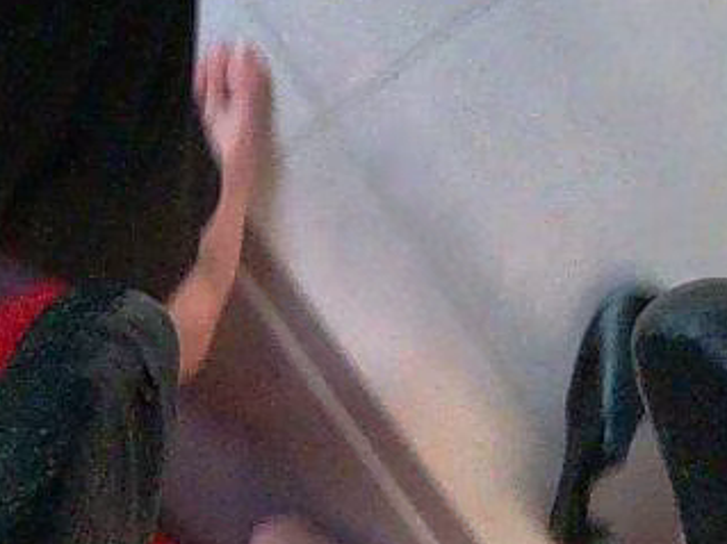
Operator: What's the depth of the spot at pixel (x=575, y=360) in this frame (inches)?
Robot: 25.1
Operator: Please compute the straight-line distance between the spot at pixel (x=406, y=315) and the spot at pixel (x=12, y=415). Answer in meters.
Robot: 0.577
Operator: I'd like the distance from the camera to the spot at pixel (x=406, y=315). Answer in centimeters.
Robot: 64.5
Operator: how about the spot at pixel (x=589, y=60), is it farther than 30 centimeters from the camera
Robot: yes
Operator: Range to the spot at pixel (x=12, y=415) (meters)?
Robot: 0.071
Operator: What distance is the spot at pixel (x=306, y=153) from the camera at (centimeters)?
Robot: 63.9
